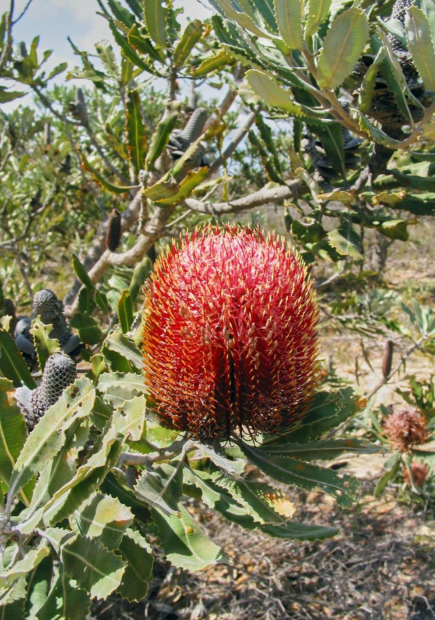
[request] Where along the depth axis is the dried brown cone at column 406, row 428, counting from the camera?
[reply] 76.9 centimeters
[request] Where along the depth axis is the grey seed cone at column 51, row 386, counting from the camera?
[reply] 34.6 centimeters
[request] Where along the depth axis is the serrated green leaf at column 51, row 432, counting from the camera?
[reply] 29.6 centimeters
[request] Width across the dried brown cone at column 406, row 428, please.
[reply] 5.2 centimeters
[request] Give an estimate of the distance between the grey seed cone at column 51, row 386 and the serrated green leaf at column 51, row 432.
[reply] 5.4 centimeters
